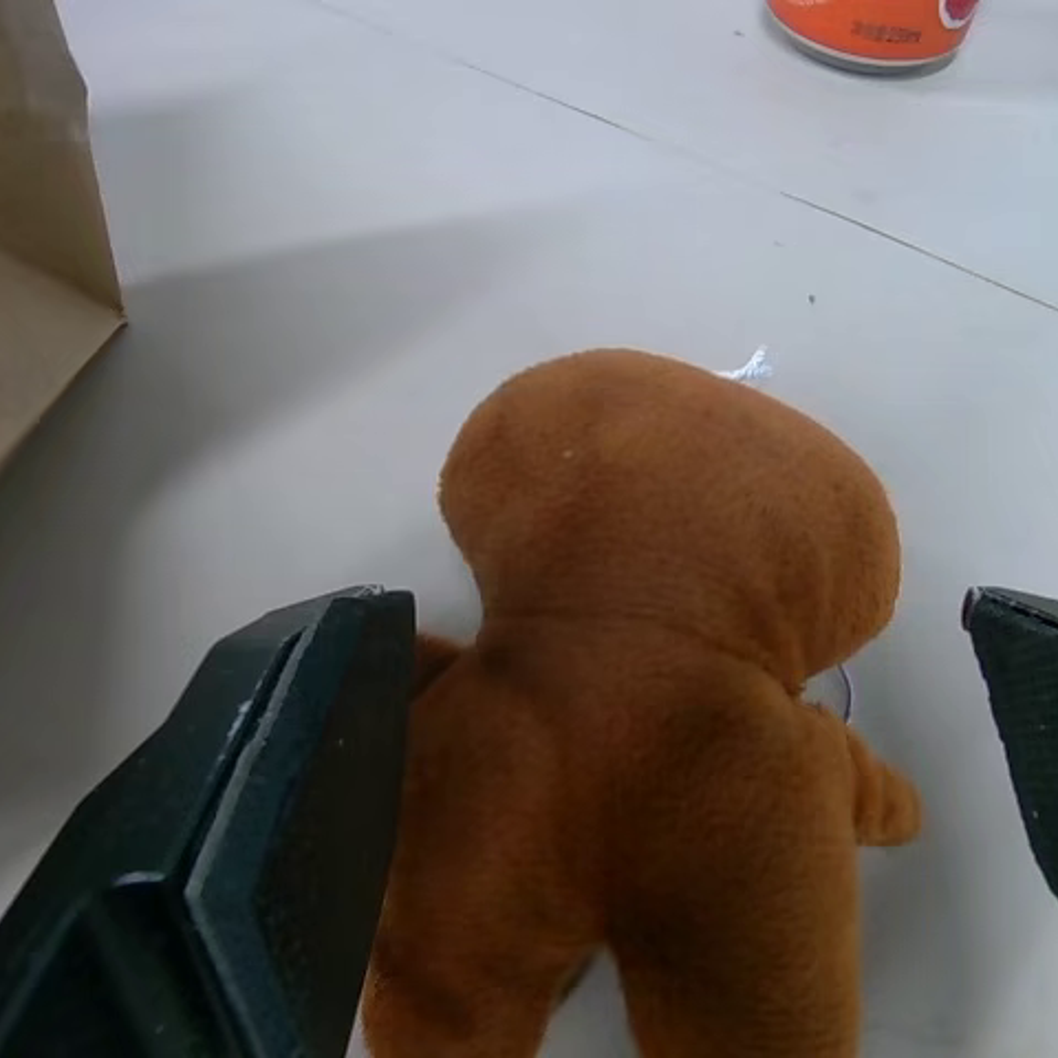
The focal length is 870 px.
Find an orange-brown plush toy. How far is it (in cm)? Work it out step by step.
Position in the image: (662, 519)
Endpoints: (626, 1011), (720, 375)
Size in the image = sqrt((720 - 626)^2 + (1011 - 375)^2) = 643 px
Physical size ≈ 8.5 cm
Distance = focal length * physical size / size in the image = 870 * 8.5 / 643 = 11.5 cm
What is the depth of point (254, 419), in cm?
16.7
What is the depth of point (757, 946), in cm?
9.4
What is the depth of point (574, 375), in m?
0.127
